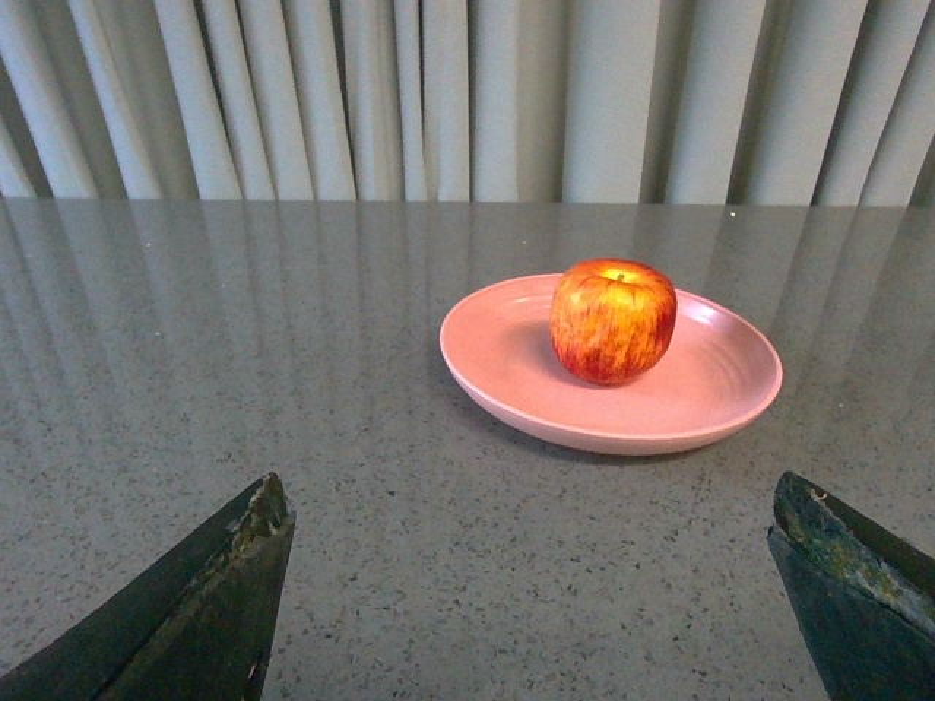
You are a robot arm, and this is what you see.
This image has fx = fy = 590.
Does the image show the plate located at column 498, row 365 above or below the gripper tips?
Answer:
above
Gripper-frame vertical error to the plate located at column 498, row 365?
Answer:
down by 11.2 cm
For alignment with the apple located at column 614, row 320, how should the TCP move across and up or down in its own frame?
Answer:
right by 6.7 cm and down by 6.4 cm
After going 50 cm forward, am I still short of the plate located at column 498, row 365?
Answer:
no
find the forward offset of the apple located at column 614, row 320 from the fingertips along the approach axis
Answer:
19.3 cm
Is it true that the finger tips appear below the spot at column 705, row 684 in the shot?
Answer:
no
